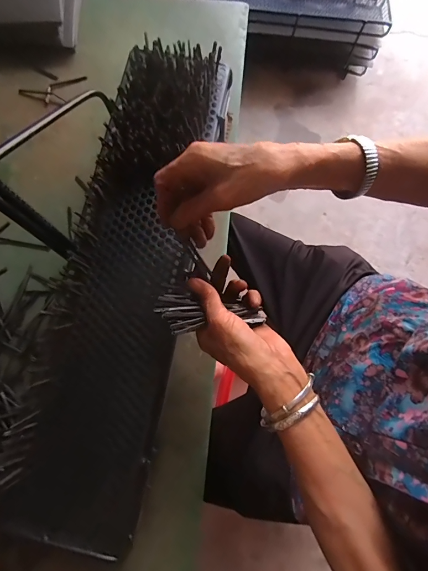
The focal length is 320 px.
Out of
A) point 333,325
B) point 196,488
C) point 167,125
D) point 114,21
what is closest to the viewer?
point 167,125

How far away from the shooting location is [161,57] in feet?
1.36

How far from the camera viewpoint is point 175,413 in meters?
0.42

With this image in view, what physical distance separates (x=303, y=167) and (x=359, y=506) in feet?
0.98

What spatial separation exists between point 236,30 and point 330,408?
2.108 ft

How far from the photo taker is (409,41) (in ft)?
4.71

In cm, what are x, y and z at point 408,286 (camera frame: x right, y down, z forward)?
(27.3, 0.2, 45.5)

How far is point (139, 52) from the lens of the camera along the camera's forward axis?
426 mm

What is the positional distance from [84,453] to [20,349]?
0.17 m

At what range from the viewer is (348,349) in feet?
1.35

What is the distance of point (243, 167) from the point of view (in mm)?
285

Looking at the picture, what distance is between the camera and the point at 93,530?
0.34 metres

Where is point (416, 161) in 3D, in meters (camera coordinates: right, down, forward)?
(0.204, -0.125, 0.327)

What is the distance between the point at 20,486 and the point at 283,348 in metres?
0.30

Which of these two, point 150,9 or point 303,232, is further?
point 303,232

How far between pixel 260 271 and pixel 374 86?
3.992 feet

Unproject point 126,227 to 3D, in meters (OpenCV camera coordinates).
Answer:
(-0.107, -0.072, 0.400)

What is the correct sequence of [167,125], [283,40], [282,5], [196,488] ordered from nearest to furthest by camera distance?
[167,125] < [196,488] < [283,40] < [282,5]

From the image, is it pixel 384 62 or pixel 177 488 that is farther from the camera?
pixel 384 62

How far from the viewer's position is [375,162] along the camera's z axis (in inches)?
12.41

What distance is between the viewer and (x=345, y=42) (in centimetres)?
114.2

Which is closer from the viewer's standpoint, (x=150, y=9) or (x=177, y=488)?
(x=177, y=488)

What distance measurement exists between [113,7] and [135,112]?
1.116ft
